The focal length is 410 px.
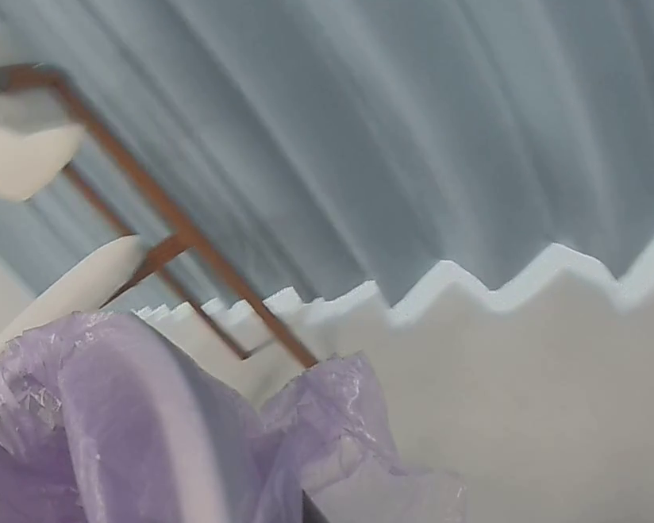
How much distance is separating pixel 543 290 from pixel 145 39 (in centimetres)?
76.7

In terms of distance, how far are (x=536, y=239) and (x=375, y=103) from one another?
12.72 inches

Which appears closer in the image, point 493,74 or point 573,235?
point 493,74

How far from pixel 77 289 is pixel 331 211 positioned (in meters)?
0.42

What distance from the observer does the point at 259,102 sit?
596mm

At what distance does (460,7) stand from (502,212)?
0.28 meters

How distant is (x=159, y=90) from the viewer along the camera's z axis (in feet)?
2.20

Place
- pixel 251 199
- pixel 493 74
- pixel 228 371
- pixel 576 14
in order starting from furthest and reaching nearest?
1. pixel 228 371
2. pixel 251 199
3. pixel 493 74
4. pixel 576 14

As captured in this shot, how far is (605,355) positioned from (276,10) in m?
0.65

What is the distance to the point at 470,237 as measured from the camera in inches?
25.78

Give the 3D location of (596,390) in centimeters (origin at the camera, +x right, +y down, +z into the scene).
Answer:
(33.2, 14.9, 45.6)

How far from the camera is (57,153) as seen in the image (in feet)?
1.98

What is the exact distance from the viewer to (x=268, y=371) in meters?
0.88

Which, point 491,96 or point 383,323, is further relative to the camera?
point 383,323

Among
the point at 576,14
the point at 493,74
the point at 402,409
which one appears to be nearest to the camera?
the point at 576,14

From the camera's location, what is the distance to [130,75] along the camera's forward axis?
2.237 feet

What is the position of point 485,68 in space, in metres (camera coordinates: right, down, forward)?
(0.211, -0.245, 0.505)

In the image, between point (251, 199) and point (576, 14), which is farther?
point (251, 199)

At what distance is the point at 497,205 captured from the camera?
588mm

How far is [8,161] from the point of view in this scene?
0.60 m

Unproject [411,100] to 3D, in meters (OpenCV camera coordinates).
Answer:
(0.115, -0.208, 0.526)

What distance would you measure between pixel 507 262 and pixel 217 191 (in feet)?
1.78

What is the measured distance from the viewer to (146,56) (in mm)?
625
